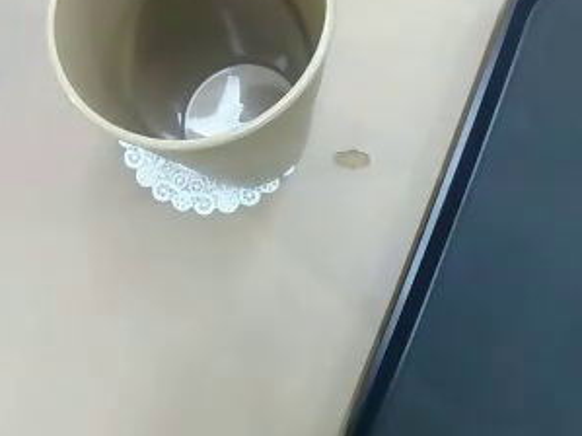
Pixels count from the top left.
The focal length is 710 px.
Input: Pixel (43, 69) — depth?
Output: 0.363 m
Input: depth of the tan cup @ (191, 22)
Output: 0.295 m
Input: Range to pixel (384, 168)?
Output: 0.351 m
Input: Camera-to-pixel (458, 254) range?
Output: 0.340 m
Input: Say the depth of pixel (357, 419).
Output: 0.330 m
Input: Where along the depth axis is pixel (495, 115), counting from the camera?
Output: 0.346 m
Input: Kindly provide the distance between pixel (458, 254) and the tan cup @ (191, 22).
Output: 0.167 m
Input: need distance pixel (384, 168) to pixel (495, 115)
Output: 0.063 m
